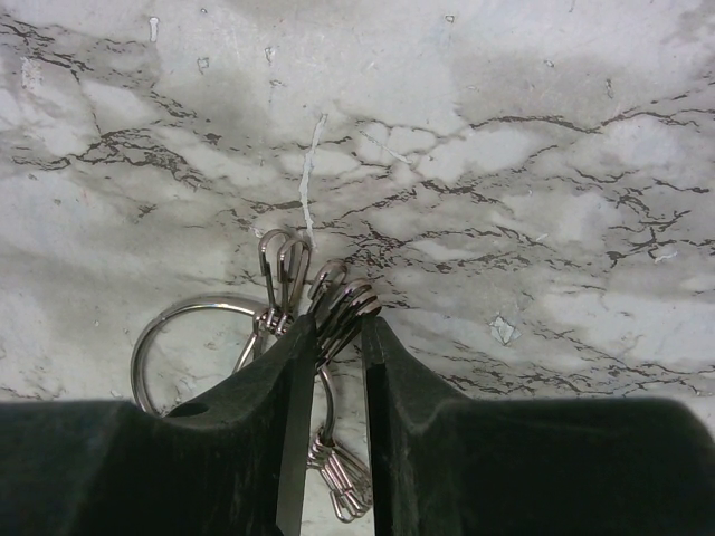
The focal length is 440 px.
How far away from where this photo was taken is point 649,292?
0.143m

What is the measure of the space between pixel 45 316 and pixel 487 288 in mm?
169

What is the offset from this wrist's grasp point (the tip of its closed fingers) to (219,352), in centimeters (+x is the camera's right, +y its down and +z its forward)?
(-4.7, 1.3, 1.9)

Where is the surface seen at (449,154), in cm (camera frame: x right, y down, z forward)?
(2.8, -3.5, 13.4)

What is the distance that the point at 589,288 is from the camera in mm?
145

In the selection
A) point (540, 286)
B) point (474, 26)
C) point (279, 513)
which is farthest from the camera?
point (540, 286)

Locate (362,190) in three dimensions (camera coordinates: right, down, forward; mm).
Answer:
(1, -25, 141)

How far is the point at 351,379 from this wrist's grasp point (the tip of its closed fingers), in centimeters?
2.9

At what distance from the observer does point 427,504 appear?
0.046 metres

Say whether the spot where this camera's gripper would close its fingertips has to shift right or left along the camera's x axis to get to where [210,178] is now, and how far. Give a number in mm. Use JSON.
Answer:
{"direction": "left", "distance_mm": 42}

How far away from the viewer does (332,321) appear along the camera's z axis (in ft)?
0.510

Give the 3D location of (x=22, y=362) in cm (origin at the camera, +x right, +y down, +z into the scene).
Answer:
(-14.0, 3.8, 18.0)

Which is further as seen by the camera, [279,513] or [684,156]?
[684,156]

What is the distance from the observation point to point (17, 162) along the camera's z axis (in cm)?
14.9

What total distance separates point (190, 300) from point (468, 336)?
0.102 m

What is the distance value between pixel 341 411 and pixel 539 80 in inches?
5.24

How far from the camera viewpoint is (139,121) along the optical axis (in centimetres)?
14.0

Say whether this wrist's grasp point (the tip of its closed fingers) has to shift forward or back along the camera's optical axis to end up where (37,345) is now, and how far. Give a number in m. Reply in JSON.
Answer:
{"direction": "forward", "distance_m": 0.027}

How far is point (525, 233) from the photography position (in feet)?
0.461

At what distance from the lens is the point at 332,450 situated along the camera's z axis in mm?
176

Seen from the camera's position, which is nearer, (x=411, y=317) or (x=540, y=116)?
(x=540, y=116)

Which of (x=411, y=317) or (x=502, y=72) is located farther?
(x=411, y=317)

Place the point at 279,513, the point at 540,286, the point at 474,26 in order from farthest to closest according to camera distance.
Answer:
1. the point at 540,286
2. the point at 474,26
3. the point at 279,513

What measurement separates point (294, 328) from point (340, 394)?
5.4 centimetres

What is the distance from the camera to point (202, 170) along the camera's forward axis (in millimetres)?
144

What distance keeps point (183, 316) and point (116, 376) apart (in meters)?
0.044

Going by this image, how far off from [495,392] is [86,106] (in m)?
0.171
